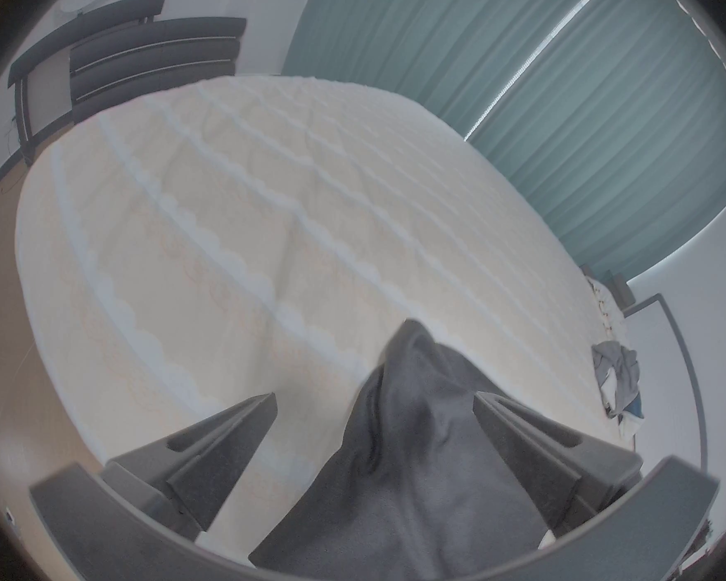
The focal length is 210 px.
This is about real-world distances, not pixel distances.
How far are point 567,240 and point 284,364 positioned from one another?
188.7 centimetres

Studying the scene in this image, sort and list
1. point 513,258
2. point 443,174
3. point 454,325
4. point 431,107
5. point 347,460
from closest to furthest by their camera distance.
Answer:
point 347,460 < point 454,325 < point 513,258 < point 443,174 < point 431,107

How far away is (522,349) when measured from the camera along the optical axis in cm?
24.9

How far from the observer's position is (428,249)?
248mm

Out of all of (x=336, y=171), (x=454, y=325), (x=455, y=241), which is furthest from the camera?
(x=455, y=241)

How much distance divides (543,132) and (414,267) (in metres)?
1.533

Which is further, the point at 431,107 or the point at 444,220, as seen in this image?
the point at 431,107

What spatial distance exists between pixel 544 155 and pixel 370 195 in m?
1.505

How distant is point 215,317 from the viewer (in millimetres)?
117

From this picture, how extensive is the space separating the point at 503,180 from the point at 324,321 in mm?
1119

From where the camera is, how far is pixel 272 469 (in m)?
0.092

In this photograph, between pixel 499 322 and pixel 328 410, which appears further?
pixel 499 322

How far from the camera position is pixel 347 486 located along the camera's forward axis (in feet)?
0.325

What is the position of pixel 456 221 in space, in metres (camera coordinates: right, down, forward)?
(0.151, -0.113, 0.322)

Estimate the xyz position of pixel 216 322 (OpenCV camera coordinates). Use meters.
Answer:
(-0.090, 0.019, 0.116)

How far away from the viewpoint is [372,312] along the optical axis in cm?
17.4

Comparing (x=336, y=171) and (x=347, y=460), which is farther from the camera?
(x=336, y=171)

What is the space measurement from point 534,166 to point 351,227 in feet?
5.100

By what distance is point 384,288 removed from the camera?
0.626 ft

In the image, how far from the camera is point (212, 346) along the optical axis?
10.9 centimetres

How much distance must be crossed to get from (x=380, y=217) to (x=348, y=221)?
4.4cm

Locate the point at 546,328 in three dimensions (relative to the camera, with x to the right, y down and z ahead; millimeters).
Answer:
(342, 71, 317)

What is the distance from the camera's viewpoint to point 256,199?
0.562 feet
